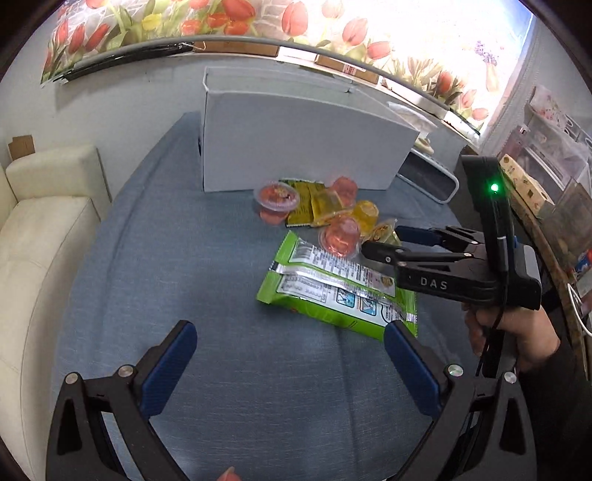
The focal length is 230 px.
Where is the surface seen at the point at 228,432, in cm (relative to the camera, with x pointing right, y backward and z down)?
(-4.3, -11.6, 12.1)

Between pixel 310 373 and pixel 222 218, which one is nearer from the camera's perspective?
pixel 310 373

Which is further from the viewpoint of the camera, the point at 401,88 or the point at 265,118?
the point at 401,88

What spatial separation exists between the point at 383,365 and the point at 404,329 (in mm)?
100

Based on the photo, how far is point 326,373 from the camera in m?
0.16

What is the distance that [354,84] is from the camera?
445 millimetres

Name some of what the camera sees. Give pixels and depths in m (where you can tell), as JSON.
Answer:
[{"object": "cream sofa", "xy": [40, 236]}, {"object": "blue cloth", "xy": [229, 370], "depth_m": 0.144}]

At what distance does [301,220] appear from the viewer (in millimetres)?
239

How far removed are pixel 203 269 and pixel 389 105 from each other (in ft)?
1.42

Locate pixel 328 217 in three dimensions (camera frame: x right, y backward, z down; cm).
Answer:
(3.6, -22.2, -3.8)

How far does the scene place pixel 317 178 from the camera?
281 mm

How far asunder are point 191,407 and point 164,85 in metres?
0.66

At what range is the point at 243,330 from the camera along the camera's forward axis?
0.542 feet

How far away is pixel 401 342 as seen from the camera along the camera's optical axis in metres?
0.09

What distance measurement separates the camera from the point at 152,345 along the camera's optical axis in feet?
0.45

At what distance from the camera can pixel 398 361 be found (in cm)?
9.1

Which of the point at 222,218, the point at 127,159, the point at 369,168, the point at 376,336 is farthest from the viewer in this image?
the point at 127,159

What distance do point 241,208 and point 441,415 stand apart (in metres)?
0.24
